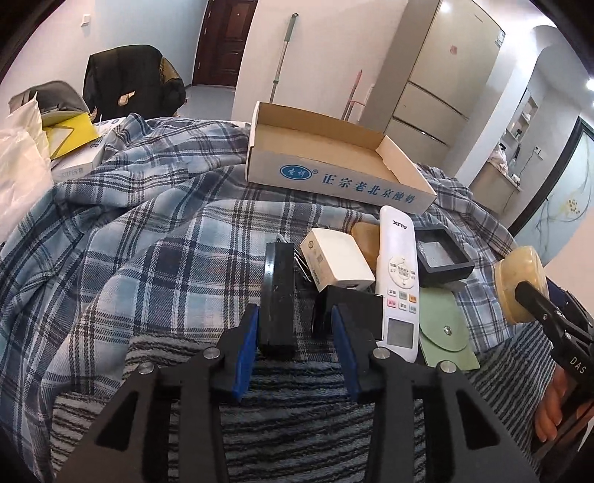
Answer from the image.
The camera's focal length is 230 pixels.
Distance of point [246, 150] from the lens? Use cm. Number only. -> 26.8
I'd like the distance from the camera to point [203, 101]. Use cm. Number only. -> 245.1
In this image, is point [437, 161] over 190cm away from the camera? -> Nope.
how far is it point [388, 318] to point [393, 255]
Use cm. Number only. -> 5.5
Which is the more faraway one, point [393, 255] or point [195, 116]? -> point [195, 116]
Tell me the distance between the camera and point [214, 234]. Use cm. Number only. -> 16.6
What's the straight distance from point [203, 101] over to point [214, 234]? Use cm. Number only. -> 330.1
What's the distance to point [388, 318] from the camera position? Use cm. Number only. -> 14.6
